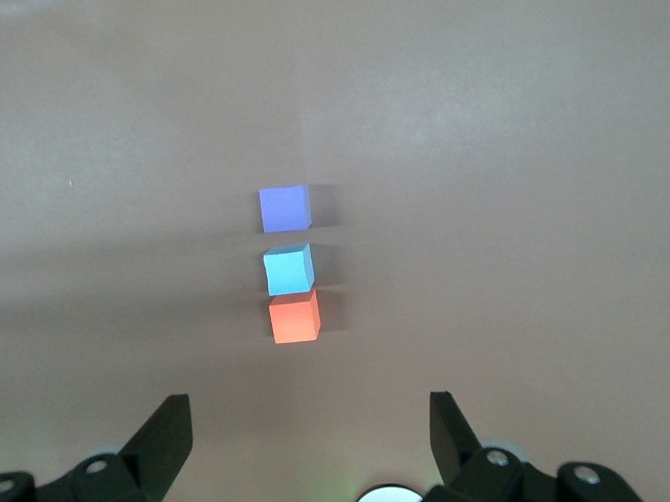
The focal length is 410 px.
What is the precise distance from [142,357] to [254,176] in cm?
36.9

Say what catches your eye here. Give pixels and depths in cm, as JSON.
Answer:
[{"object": "blue block", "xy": [288, 268], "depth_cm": 57.1}, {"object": "purple block", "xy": [285, 208], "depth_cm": 55.2}, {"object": "orange block", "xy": [294, 318], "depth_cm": 58.8}]

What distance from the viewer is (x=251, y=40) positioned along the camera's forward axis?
56.4 cm

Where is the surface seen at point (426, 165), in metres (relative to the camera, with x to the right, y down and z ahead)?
(0.128, -0.126, 0.584)

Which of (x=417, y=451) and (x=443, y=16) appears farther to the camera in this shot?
(x=417, y=451)

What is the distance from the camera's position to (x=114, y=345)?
0.686m

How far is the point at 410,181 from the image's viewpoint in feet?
1.938

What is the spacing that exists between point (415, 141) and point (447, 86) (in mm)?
85

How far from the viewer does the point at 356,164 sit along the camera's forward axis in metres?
0.591

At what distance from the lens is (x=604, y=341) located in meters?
0.622

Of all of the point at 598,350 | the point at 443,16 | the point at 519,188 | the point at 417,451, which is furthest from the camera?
the point at 417,451

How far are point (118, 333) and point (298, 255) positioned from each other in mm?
361

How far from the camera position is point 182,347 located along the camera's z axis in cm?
67.8

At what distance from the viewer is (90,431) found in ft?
2.392

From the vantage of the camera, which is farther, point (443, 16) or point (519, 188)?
point (519, 188)

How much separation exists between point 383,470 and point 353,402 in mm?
143

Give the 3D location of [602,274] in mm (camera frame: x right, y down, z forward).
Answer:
(396, 33, 600)

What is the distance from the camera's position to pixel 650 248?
1.922 feet
